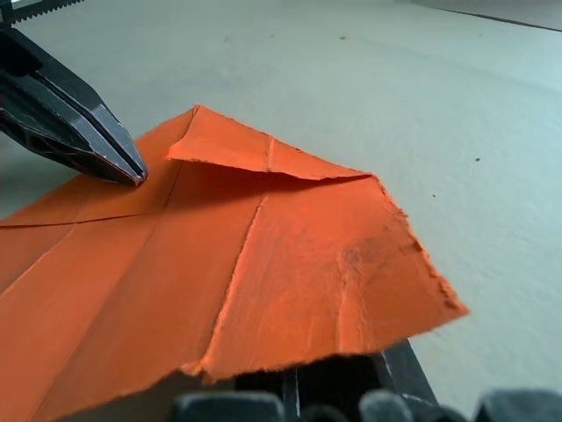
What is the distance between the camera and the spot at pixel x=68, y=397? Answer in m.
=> About 0.082 meters.
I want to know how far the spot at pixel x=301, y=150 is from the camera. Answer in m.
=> About 0.134 meters.
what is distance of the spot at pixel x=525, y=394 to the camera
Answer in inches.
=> About 1.6 inches.
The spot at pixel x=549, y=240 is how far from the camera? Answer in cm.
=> About 9.9 centimeters.
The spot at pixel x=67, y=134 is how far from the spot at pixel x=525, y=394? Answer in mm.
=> About 146 millimeters.
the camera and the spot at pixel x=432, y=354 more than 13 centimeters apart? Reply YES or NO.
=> NO.
